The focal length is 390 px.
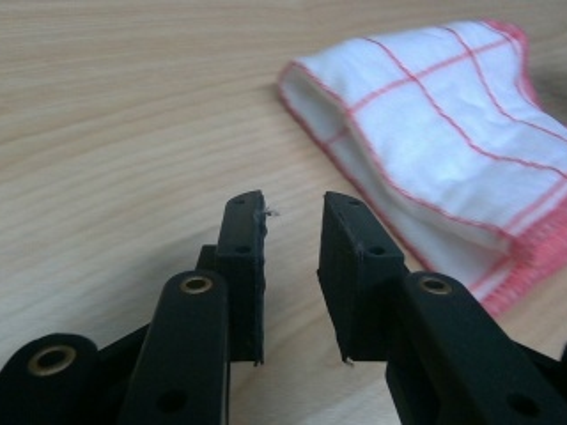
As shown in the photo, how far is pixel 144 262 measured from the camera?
12.1 centimetres

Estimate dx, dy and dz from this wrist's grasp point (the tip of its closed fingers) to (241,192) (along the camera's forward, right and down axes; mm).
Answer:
(34, -18, -15)

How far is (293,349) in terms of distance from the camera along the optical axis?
0.119 meters

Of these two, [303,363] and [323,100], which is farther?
[323,100]

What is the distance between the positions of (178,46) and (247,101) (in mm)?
48

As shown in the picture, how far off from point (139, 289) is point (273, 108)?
0.346 feet

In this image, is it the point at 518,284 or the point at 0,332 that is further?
the point at 518,284

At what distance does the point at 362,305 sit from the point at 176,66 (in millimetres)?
150

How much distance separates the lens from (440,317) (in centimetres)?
6.4

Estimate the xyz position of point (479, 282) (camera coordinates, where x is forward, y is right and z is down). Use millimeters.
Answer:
(147, 72, 26)

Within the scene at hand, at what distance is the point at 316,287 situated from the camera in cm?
13.4

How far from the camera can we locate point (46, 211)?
120 millimetres

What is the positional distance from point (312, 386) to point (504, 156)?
12.6 centimetres

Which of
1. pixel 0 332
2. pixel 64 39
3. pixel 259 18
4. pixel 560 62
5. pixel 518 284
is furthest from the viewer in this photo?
pixel 560 62

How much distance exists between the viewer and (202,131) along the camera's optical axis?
6.30 inches

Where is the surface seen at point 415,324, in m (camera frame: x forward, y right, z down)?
(0.065, 0.022, 0.019)

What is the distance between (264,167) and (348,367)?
82mm

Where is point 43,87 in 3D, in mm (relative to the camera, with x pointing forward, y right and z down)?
(148, -97, -51)

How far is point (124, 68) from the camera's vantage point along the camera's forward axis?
0.551ft

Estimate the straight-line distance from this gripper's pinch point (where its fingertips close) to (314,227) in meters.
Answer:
0.036

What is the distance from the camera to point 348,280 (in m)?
0.081

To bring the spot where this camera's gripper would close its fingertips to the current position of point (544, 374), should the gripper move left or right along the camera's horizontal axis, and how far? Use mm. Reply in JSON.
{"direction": "right", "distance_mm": 40}

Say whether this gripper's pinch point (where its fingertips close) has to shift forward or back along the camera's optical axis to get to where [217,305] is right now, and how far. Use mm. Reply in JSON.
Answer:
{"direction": "back", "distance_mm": 49}

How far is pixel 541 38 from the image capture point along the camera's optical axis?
327 mm

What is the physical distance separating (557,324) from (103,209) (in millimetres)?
176

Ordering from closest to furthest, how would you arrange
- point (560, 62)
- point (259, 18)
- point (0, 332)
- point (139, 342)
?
1. point (139, 342)
2. point (0, 332)
3. point (259, 18)
4. point (560, 62)

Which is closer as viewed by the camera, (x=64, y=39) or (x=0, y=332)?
(x=0, y=332)
